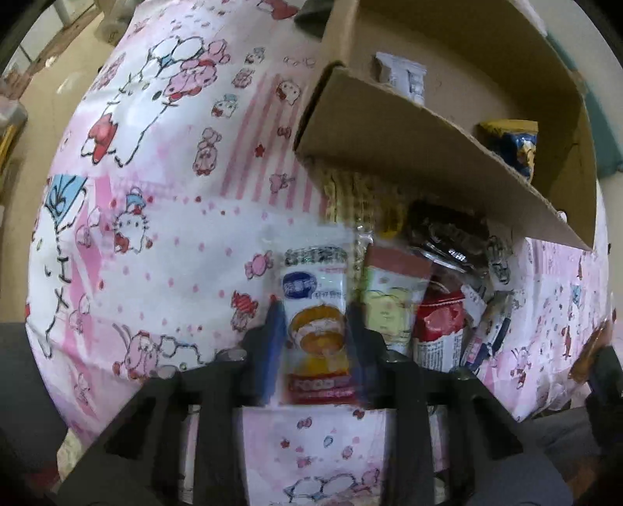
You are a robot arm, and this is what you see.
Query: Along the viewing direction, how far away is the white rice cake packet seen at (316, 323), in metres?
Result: 0.108m
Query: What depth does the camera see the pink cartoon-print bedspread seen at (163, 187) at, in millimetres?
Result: 114mm
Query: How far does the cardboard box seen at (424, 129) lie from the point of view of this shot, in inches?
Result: 2.6in
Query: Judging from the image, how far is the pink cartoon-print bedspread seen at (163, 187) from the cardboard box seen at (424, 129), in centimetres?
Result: 13.1cm
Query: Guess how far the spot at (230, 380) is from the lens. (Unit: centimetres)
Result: 6.4cm
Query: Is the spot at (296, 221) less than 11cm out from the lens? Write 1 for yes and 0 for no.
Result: 0
